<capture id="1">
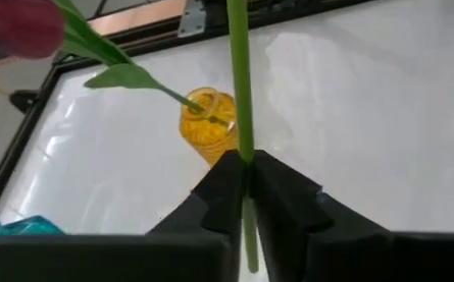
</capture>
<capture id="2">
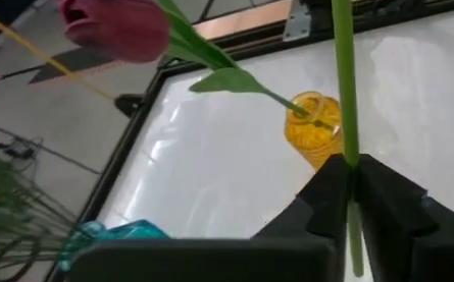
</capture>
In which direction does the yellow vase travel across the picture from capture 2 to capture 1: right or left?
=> left
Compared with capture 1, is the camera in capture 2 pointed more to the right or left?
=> left
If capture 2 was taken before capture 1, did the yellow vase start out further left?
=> no
